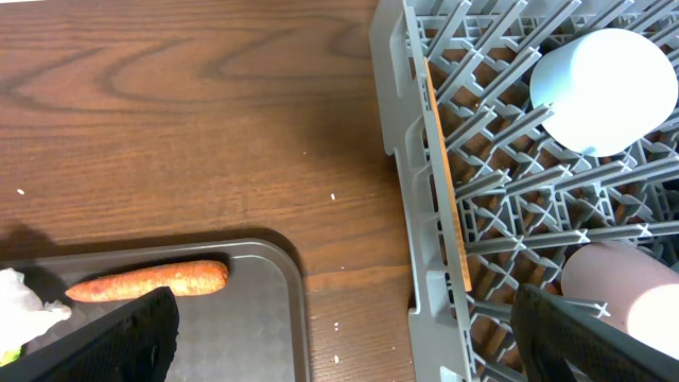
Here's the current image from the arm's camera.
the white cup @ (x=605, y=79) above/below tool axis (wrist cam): 0.04 m up.
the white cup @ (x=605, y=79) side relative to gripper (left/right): Right.
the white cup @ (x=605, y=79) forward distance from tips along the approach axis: 0.23 m.
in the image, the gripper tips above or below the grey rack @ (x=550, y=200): Below.
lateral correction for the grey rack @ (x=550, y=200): Right.
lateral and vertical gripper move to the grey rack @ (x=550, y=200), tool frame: 0.21 m right and 0.08 m down.
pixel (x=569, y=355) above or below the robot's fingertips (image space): Below.
